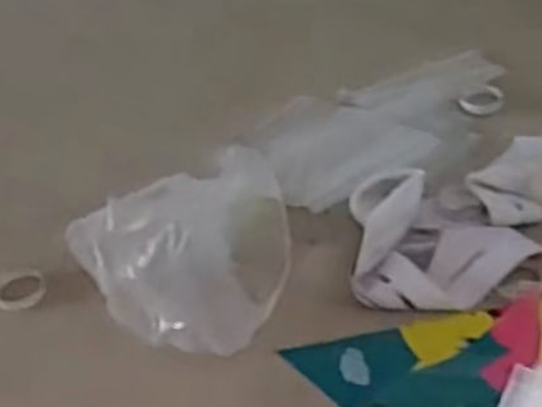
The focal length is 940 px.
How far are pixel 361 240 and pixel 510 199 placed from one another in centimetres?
27.3

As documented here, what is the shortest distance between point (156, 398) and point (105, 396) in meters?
0.089

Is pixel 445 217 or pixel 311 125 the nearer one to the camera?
pixel 445 217

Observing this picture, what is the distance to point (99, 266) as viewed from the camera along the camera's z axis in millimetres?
1516

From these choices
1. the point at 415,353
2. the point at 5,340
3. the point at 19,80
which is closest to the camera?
the point at 415,353

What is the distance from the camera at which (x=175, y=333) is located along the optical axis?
1.485 m

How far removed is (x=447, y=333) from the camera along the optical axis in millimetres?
1453

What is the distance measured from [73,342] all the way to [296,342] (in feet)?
1.207

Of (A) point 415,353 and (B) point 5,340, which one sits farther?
(B) point 5,340

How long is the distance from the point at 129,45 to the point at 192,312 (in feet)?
5.475

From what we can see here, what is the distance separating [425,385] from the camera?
1364 mm

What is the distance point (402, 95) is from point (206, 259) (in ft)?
2.187

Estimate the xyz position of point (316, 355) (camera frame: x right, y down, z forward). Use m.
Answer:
(0.070, 0.230, 1.428)

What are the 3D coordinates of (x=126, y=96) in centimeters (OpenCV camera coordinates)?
(-42.6, -31.6, 283.1)

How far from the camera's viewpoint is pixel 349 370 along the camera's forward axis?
140.2cm

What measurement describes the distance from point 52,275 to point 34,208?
181 mm

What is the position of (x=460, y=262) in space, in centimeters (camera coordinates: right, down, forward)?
(30.6, 9.6, 150.2)

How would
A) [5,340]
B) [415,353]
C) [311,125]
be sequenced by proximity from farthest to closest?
1. [311,125]
2. [5,340]
3. [415,353]

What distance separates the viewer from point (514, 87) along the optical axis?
2.233 m

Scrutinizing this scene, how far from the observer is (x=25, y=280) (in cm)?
165.6

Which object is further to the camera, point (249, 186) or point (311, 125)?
point (311, 125)

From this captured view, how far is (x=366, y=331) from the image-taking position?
58.12 inches

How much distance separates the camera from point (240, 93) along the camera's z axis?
2.844 meters
